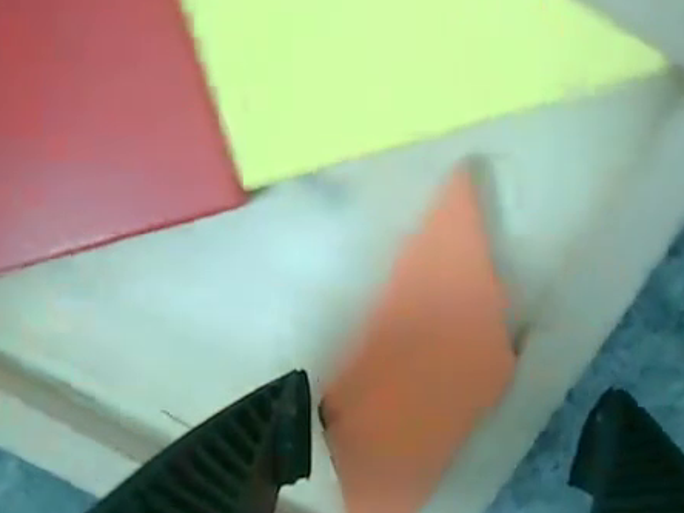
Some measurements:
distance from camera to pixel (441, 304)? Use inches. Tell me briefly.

Measured from the camera, pixel (441, 304) is 5.1 in away.

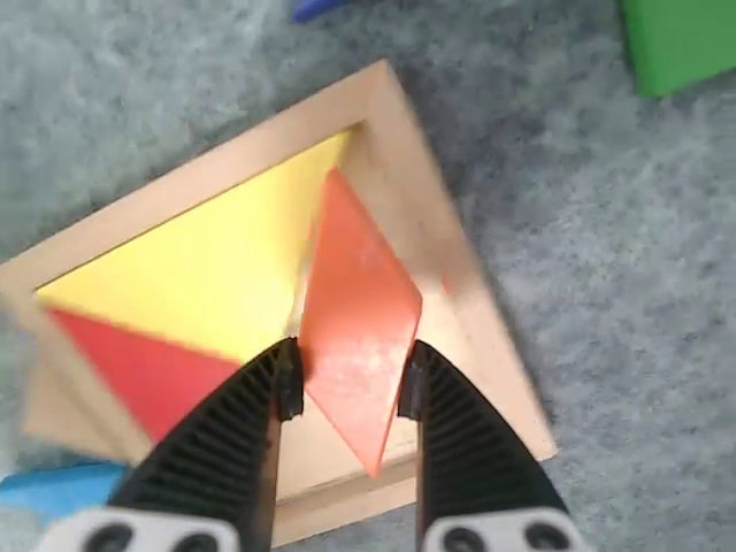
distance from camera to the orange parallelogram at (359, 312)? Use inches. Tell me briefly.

Measured from the camera, the orange parallelogram at (359, 312) is 4.6 in away.

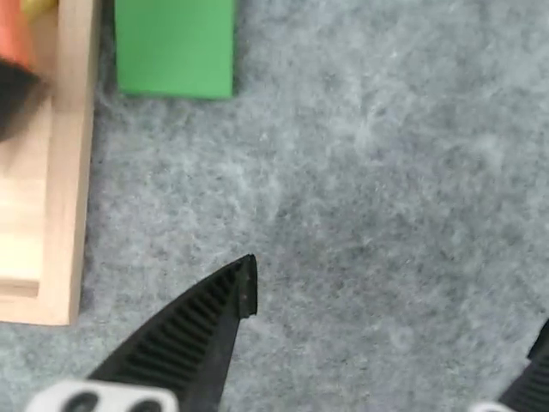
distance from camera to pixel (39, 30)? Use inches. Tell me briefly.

Measured from the camera, pixel (39, 30) is 5.3 in away.

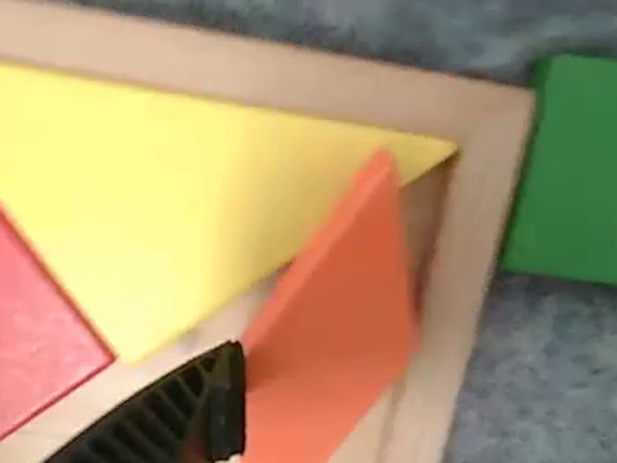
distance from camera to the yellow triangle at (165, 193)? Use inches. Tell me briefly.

Measured from the camera, the yellow triangle at (165, 193) is 5.4 in away.

